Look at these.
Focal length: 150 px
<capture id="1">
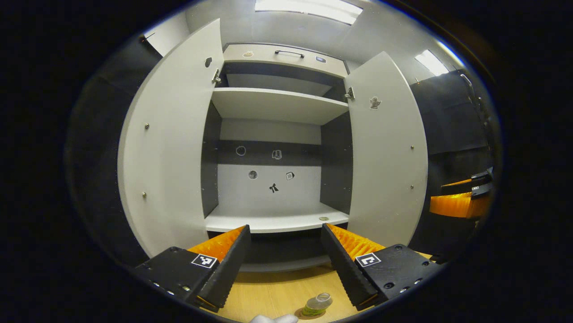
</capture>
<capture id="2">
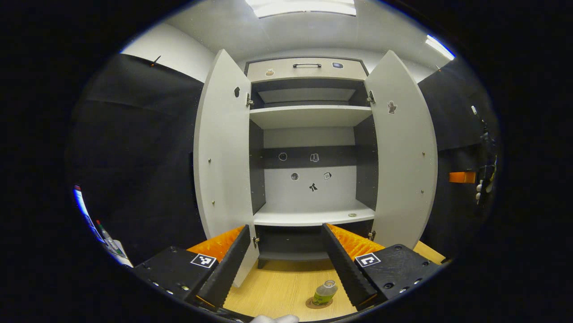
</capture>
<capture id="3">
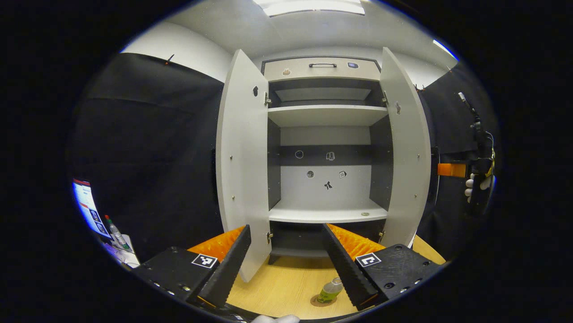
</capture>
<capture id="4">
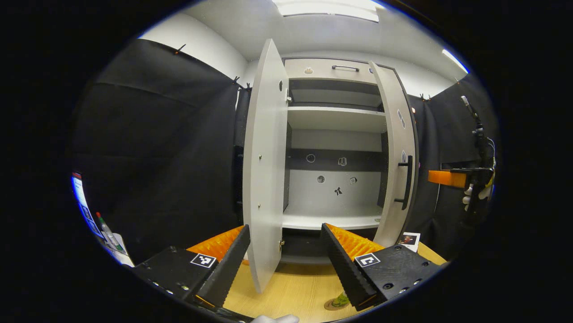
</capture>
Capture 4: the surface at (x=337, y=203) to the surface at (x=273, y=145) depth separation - 35 centimeters.
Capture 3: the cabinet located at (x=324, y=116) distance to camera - 55 centimeters.
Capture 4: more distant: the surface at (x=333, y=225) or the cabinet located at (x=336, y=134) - The cabinet located at (x=336, y=134).
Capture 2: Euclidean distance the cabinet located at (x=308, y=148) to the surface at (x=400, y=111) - 49 centimeters.
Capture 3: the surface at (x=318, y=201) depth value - 71 centimeters.
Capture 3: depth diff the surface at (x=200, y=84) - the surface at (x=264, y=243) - 33 centimeters.
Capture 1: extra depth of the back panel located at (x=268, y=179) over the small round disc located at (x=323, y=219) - 18 centimeters.
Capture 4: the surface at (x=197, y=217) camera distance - 75 centimeters.
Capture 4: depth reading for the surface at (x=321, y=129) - 69 centimeters.
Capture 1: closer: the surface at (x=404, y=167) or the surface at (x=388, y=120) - The surface at (x=404, y=167).
